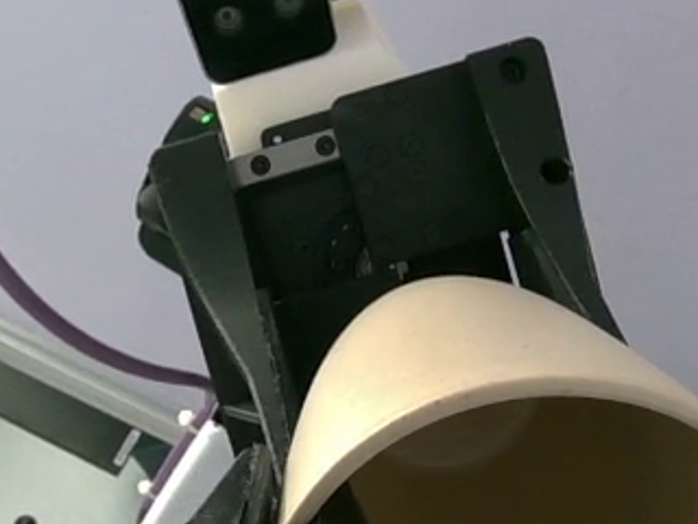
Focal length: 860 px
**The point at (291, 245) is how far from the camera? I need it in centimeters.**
25.8

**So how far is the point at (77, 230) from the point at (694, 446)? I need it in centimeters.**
74.6

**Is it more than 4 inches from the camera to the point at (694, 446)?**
Yes.

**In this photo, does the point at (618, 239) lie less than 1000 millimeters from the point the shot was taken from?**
Yes.

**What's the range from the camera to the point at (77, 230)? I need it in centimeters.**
81.7

